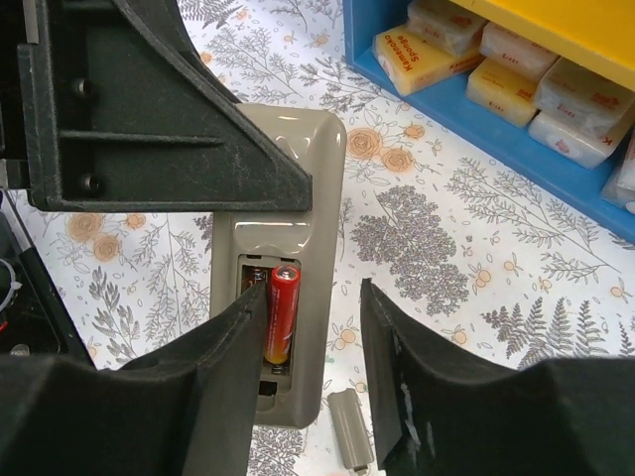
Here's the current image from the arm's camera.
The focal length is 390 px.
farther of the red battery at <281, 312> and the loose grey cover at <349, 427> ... The loose grey cover
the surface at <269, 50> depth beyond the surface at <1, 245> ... 65 mm
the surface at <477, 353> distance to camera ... 322 mm
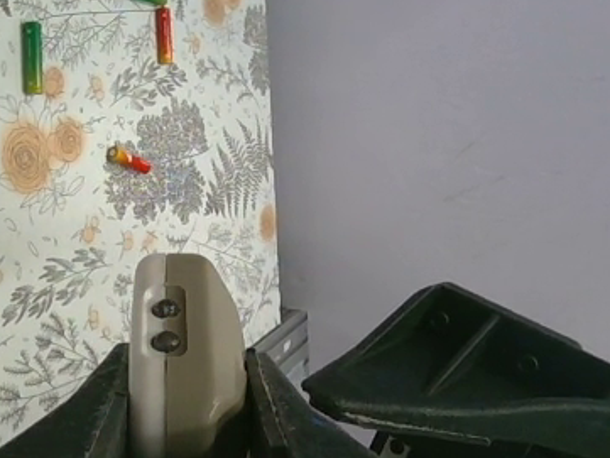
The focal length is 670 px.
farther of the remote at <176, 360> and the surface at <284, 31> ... The surface at <284, 31>
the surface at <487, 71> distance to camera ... 700 mm
